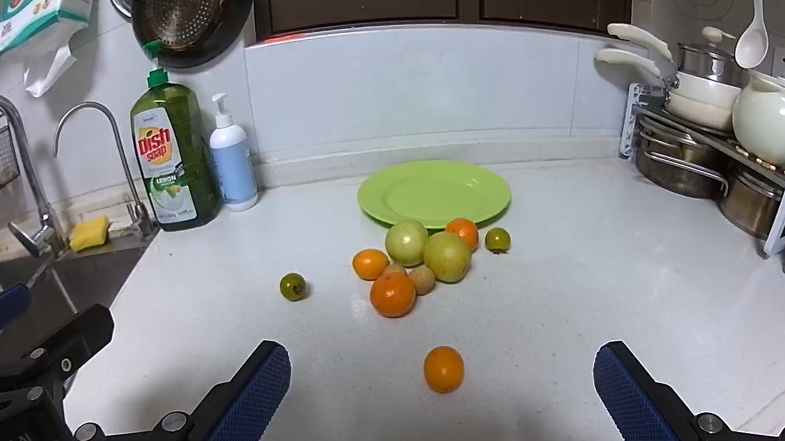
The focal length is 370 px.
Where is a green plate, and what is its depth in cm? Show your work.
Location: (435, 192)
Edge pixels: (357, 195), (510, 195)
Size in the image = 510 − 357 = 153 px
Physical size ≈ 22.1 cm
Depth = focal length × physical size / size in the image = 370 × 22.1 / 153 = 53.4 cm
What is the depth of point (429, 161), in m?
0.629
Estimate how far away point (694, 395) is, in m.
0.246
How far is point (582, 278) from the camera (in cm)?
39.2
